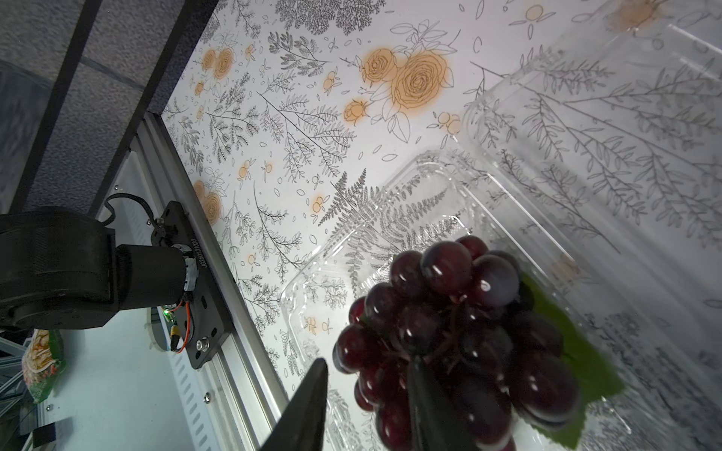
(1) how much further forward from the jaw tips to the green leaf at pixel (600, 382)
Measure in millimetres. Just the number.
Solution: 17
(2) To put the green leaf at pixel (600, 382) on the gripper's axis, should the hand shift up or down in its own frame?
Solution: down
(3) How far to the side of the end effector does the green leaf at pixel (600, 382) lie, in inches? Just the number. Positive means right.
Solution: 4.5
